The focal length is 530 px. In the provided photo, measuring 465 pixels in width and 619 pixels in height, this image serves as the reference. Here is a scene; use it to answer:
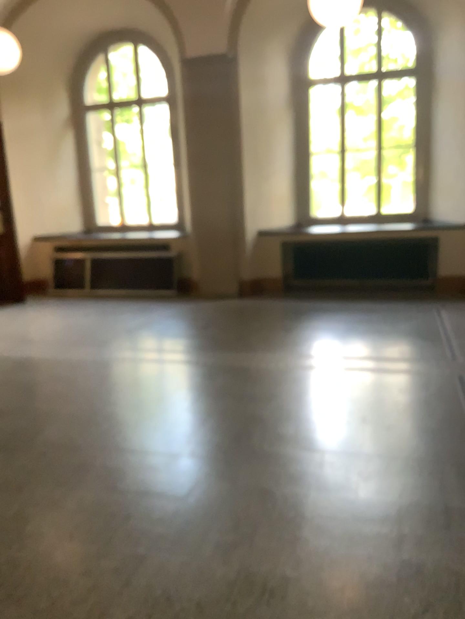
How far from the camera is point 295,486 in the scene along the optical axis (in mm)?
2600

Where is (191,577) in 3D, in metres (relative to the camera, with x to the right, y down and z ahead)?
(-0.15, 1.04, 2.00)

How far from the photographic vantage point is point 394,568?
79.1 inches

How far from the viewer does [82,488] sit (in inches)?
105

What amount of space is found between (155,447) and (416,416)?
5.33ft

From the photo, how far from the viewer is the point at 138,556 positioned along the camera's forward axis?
2150 millimetres

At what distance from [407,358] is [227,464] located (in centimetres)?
215

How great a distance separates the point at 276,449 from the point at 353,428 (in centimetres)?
54

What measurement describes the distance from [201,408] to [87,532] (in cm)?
139

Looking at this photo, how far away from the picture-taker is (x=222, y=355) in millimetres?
4730

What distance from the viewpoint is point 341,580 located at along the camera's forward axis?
1.96 meters

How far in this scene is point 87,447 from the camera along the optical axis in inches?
123

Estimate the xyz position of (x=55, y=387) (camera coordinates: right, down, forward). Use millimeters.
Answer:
(-1380, 662, 4156)

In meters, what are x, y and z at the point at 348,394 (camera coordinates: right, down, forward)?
(0.82, 0.64, 3.71)

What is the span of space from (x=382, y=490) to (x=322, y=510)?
1.10ft

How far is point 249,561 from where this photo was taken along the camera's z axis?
2.09 metres

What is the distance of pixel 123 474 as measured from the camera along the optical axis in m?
2.80
